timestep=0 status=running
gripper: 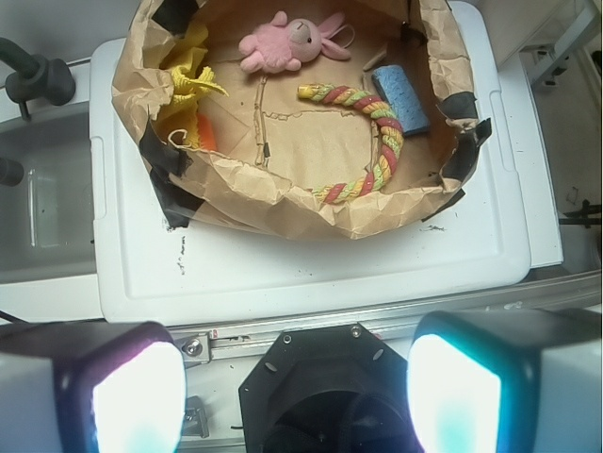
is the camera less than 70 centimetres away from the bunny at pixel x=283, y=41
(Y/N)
Y
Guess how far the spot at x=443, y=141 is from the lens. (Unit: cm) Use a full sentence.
Judging by eye, the spot at x=443, y=141 is 27.7 centimetres from the camera.
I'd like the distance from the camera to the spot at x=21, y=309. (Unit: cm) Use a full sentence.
In camera coordinates, the spot at x=21, y=309 has a depth of 29.5 centimetres.
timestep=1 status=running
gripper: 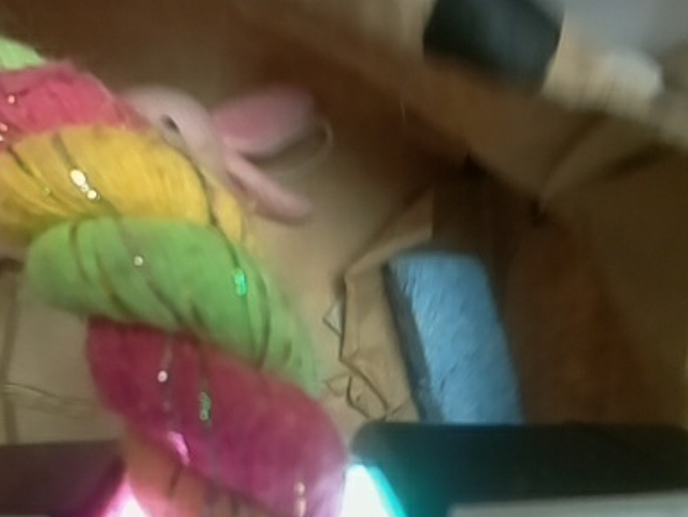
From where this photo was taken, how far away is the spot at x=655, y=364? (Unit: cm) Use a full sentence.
From the viewpoint of this photo, the spot at x=655, y=364 is 11.0 centimetres away.
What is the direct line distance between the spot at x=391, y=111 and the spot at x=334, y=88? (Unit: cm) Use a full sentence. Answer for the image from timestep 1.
The distance of the spot at x=391, y=111 from the spot at x=334, y=88 is about 2.5 centimetres.
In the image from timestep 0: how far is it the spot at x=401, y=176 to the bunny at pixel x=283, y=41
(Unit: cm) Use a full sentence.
Going straight from the spot at x=401, y=176 to the bunny at pixel x=283, y=41 covers 16.8 centimetres.
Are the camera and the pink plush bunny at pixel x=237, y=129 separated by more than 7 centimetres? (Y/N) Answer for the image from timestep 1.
Y
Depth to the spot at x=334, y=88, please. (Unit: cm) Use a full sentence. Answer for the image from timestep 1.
The camera is separated from the spot at x=334, y=88 by 17.3 centimetres.
